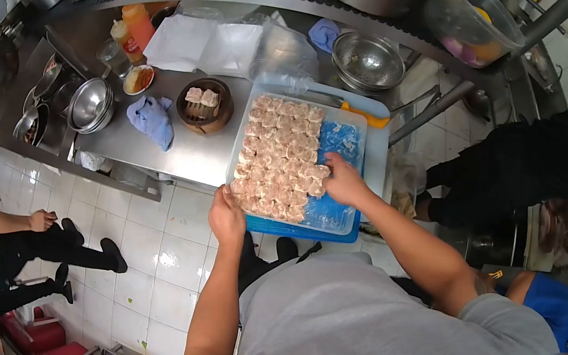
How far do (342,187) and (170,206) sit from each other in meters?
1.256

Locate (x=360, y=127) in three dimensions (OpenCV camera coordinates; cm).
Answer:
(19.7, -12.9, 60.2)

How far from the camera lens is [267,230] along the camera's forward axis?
1.846 ft

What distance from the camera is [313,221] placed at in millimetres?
567

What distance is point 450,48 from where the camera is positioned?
23.1 centimetres

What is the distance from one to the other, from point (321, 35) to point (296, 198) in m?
0.520

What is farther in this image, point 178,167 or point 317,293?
point 178,167

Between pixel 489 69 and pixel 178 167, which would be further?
pixel 178 167

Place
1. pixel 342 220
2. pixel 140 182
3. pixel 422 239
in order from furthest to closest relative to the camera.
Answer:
pixel 140 182 → pixel 342 220 → pixel 422 239

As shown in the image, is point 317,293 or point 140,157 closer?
point 317,293

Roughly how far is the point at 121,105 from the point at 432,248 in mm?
942

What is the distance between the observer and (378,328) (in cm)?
22.6

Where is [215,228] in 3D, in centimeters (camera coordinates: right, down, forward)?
(-14.2, 10.5, 49.0)

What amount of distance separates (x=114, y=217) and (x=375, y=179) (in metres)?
1.577

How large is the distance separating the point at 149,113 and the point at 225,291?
500 millimetres

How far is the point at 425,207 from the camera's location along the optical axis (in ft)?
3.681

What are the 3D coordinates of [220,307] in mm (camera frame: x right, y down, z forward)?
(-108, 223, 372)

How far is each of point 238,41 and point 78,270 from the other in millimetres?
1794

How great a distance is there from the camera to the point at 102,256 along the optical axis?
126.1 cm

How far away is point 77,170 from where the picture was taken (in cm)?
63.6

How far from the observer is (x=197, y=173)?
0.618m

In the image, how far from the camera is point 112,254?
127.3cm

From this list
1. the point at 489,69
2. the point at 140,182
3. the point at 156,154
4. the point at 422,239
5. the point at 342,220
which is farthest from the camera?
the point at 140,182
